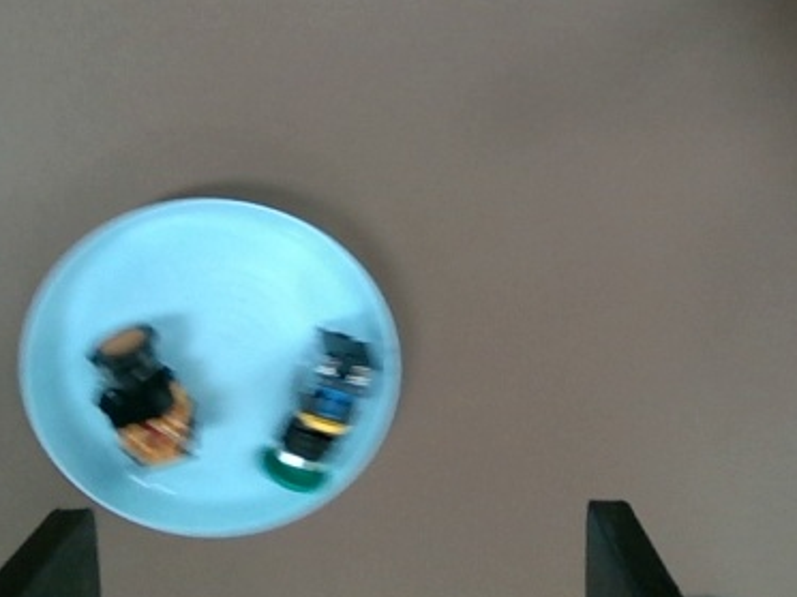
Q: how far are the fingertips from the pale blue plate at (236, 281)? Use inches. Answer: 10.6 inches.
